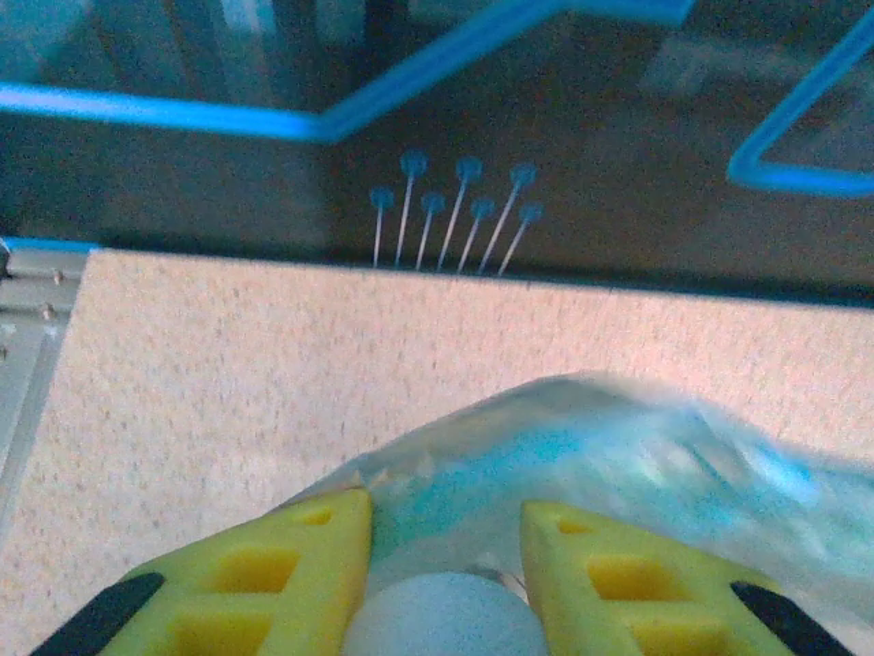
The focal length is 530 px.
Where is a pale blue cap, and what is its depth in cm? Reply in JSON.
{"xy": [444, 618], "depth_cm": 7.3}
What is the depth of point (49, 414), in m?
0.370
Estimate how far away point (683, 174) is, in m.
0.357
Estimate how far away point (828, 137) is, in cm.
32.5
